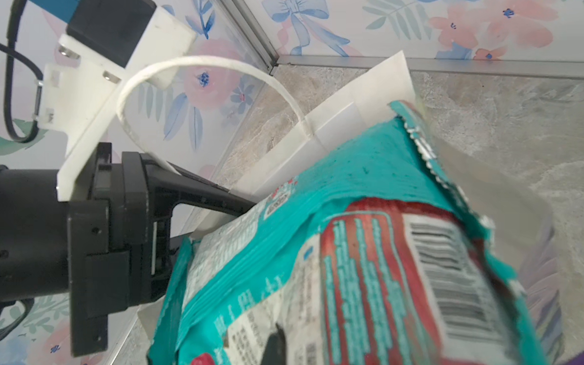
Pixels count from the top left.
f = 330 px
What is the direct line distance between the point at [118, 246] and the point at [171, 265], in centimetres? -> Approximately 4.9 cm
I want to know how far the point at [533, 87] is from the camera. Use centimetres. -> Approximately 41.0 cm
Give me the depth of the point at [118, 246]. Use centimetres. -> Approximately 13.9 cm
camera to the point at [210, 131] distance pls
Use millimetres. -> Approximately 676 mm
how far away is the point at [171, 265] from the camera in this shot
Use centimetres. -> Approximately 18.5 cm
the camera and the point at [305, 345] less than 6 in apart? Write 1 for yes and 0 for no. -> 1
